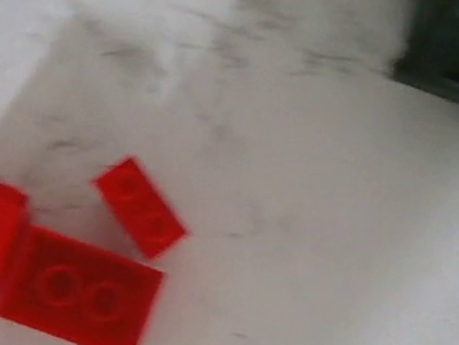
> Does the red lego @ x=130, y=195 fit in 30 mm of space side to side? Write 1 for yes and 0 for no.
1
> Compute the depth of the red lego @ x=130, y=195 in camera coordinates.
186 mm or so.
